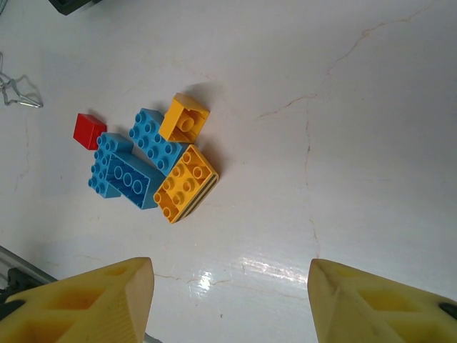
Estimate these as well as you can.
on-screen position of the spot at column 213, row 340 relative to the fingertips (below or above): below
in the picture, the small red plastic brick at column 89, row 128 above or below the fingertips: above
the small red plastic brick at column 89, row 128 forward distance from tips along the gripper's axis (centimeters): 23
